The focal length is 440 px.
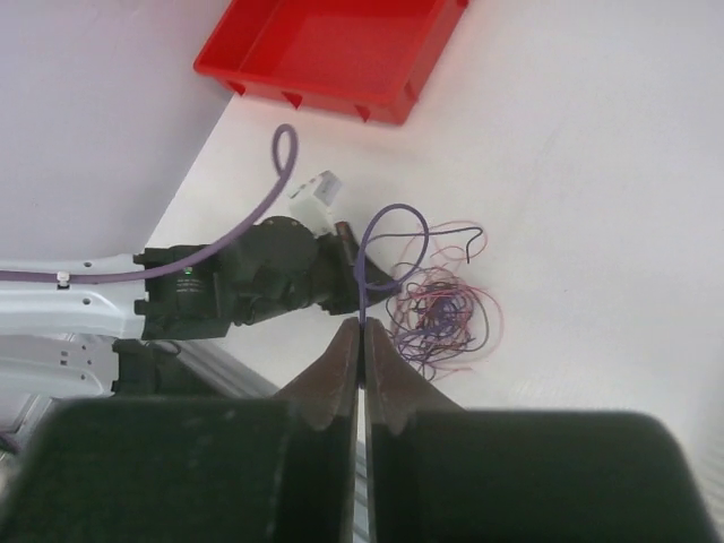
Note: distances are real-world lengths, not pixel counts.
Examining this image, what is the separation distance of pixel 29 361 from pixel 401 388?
48.0 cm

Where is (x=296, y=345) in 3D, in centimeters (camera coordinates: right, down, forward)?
(-9.3, 10.4, 60.7)

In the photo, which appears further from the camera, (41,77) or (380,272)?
(41,77)

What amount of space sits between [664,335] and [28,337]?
2.097 ft

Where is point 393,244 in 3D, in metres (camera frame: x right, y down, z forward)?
(0.039, -0.034, 0.607)

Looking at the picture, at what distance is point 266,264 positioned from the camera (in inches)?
14.74

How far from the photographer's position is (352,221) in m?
0.65

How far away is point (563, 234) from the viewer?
0.53 metres

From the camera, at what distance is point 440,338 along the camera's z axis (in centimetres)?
53.7

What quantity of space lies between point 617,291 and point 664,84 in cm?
28.1

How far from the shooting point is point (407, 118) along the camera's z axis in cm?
67.4

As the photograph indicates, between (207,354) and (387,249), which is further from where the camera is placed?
(207,354)

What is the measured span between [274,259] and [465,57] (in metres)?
0.49

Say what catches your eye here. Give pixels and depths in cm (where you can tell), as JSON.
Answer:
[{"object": "single strand", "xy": [360, 266]}, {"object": "red tray", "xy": [341, 46], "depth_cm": 78.7}]

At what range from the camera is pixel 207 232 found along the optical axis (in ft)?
2.43

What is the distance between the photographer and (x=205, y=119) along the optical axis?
0.92 m

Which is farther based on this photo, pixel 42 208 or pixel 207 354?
pixel 42 208

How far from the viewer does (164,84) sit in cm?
81.8
